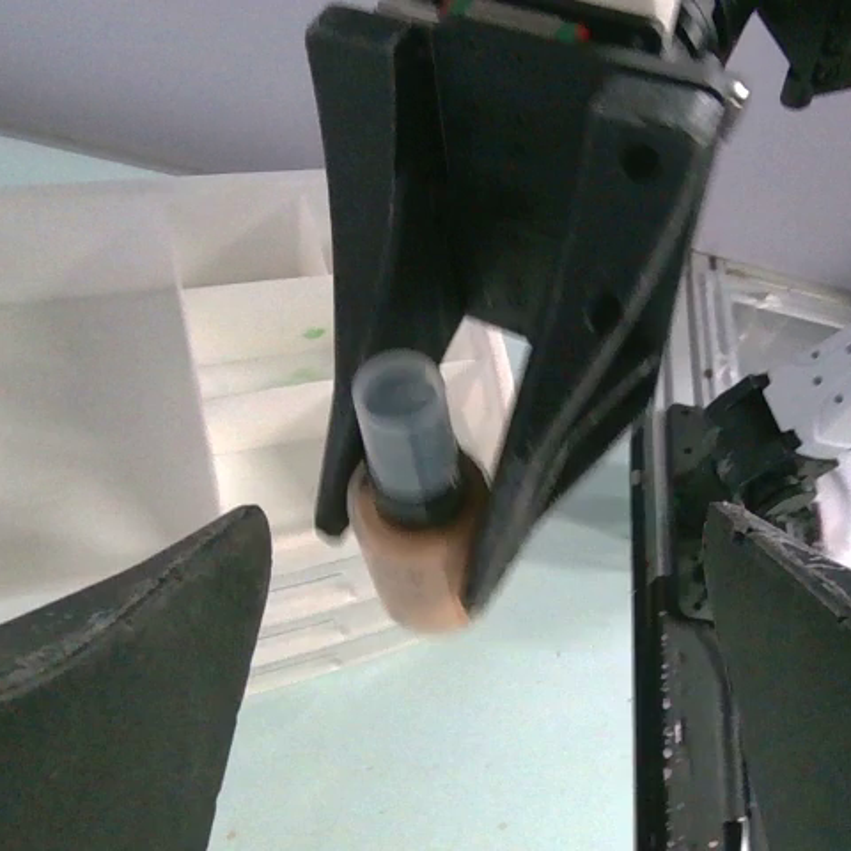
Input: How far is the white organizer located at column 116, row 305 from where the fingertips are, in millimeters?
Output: About 295 millimeters.
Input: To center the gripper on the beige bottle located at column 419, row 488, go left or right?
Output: Left.
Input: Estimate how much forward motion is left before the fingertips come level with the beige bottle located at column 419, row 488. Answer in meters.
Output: About 0.015 meters.
